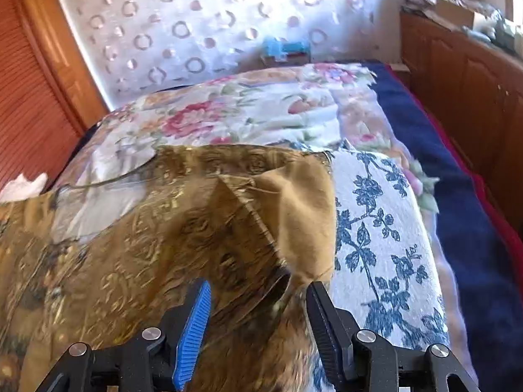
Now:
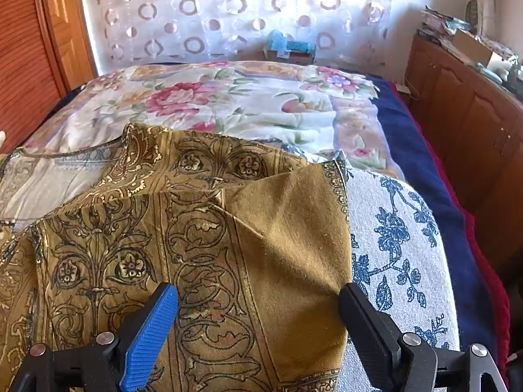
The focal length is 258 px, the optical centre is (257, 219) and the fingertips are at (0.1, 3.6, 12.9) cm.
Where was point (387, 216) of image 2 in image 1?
[363, 180]
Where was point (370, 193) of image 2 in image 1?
[348, 165]
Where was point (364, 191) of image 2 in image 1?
[344, 165]
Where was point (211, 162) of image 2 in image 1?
[229, 166]
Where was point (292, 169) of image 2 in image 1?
[287, 161]
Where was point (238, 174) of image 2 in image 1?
[249, 172]
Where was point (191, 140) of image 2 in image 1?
[210, 152]
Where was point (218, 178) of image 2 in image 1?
[237, 177]
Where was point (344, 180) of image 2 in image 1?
[329, 161]
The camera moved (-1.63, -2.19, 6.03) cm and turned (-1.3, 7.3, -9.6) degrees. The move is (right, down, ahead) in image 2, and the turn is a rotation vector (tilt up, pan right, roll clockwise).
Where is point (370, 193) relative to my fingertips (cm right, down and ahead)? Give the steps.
Same point in image 1: (348, 165)
Lens distortion: small
With the camera's turn undone = (348, 165) rotated by (1.3, -7.3, 9.6) degrees = (321, 174)
Shift in x = 321 - 370 = -49 px
Pixels from centre = 321 - 257 = 64 px
Depth = (focal length × move right - pixels from centre × move ahead) / shift = (258 × (-1.63) - 64 × 6.03) / (-49) = (-420.54 - 385.92) / (-49) = -806.46 / (-49) = 16.5 cm
Right of the camera ≈ 7.8 cm
Down from the camera ≈ -1.8 cm
From the fingertips = (right, down, depth) - fingertips = (7.8, -1.8, 16.5) - (0.1, 3.6, 12.9) = (7.7, -5.4, 3.6) cm
Is that point where the fingertips would close? no
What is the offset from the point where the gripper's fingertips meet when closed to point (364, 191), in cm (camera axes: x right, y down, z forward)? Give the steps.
Same point in image 1: (344, 165)
Lens distortion: small
With the camera's turn undone = (344, 165) rotated by (1.3, -7.3, 9.6) degrees = (317, 173)
Shift in x = 317 - 364 = -47 px
Pixels from centre = 317 - 257 = 60 px
Depth = (focal length × move right - pixels from centre × move ahead) / shift = (258 × (-1.63) - 60 × 6.03) / (-47) = (-420.54 - 361.8) / (-47) = -782.34 / (-47) = 16.6 cm
Right of the camera ≈ 7.4 cm
Down from the camera ≈ -1.9 cm
From the fingertips = (right, down, depth) - fingertips = (7.4, -1.9, 16.6) - (0.1, 3.6, 12.9) = (7.3, -5.5, 3.7) cm
Is that point where the fingertips would close? no
